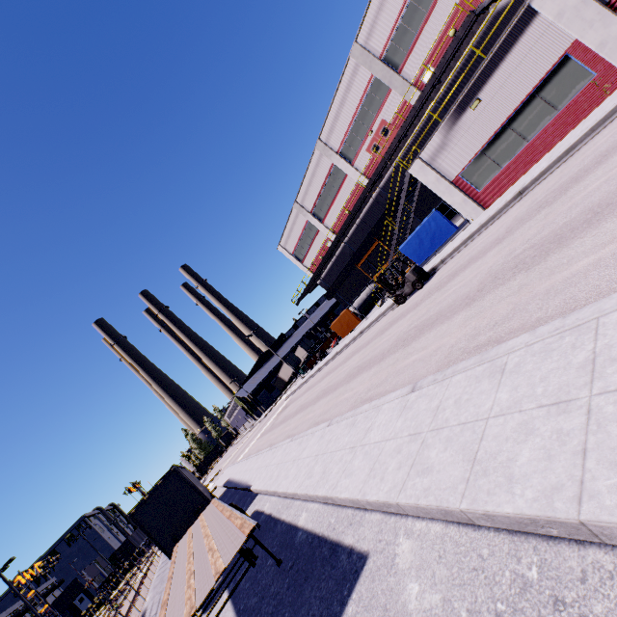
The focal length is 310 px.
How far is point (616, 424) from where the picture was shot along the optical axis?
103 inches

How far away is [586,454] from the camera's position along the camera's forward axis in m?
2.64

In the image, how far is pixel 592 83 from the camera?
41.2 feet

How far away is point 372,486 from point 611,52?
1762 centimetres

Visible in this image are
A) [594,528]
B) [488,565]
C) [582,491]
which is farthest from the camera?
[488,565]

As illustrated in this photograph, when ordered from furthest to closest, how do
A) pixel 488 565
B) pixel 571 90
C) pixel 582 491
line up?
pixel 571 90 > pixel 488 565 > pixel 582 491

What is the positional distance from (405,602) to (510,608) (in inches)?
55.5

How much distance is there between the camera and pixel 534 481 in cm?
285

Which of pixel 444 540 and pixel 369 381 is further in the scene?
pixel 369 381

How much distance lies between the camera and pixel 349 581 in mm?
4758

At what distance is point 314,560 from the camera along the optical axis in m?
6.07

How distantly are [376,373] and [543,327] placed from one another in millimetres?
7876

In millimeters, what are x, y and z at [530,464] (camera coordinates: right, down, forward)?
(2176, 1525, 3021)

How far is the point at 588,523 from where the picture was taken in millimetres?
2283

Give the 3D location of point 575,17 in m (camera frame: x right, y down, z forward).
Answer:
(10.10, -11.01, 11.69)

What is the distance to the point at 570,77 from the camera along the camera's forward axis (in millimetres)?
12898

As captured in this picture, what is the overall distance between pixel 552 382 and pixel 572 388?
0.99 ft

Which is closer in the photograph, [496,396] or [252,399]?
[496,396]

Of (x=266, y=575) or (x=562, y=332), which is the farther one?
(x=266, y=575)

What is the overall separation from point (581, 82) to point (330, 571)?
1922 centimetres

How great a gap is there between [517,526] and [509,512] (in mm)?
210

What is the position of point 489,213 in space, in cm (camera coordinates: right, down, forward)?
(904, -475, 1543)

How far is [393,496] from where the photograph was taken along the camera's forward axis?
453 centimetres
